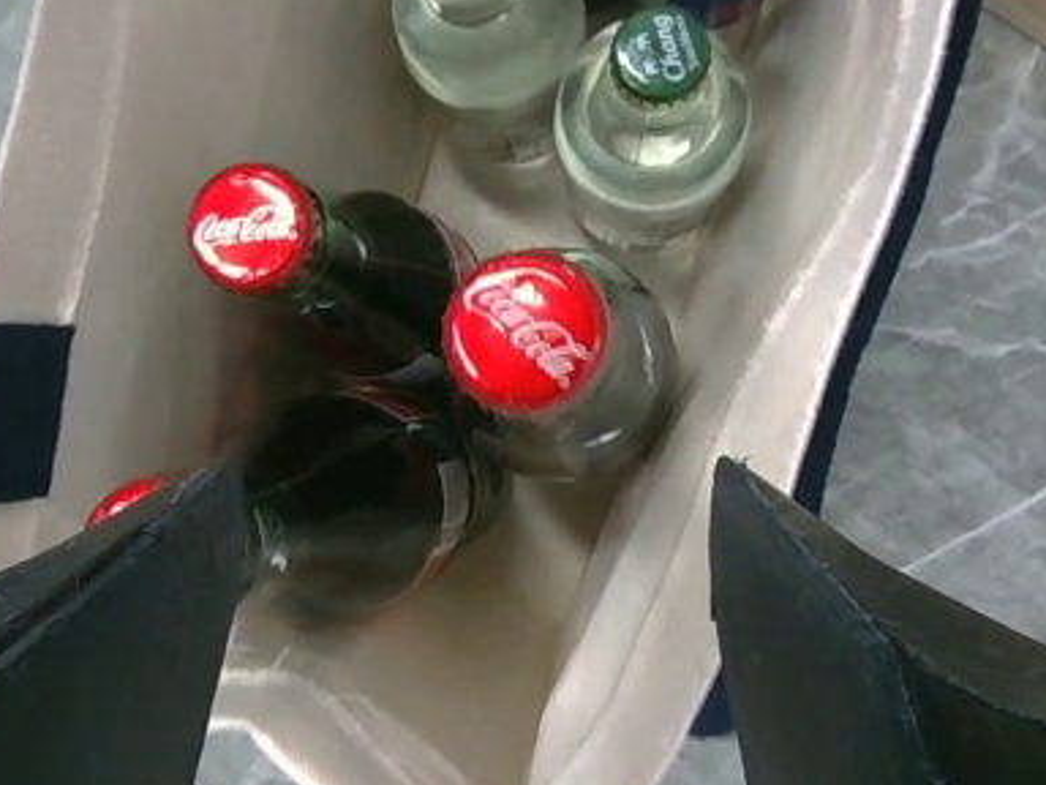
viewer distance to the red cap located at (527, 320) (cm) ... 17.2
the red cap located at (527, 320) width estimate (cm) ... 2.6
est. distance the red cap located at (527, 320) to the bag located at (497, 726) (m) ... 0.147
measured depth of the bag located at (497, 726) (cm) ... 27.8
